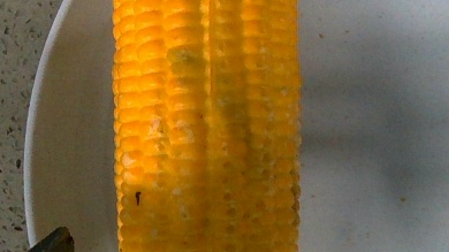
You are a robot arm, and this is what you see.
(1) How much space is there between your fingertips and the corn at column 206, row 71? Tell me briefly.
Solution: Approximately 3.9 centimeters.
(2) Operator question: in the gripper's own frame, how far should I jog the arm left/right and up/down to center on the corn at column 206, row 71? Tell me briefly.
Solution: You'd move 1.2 centimeters to the left and 2.9 centimeters up.
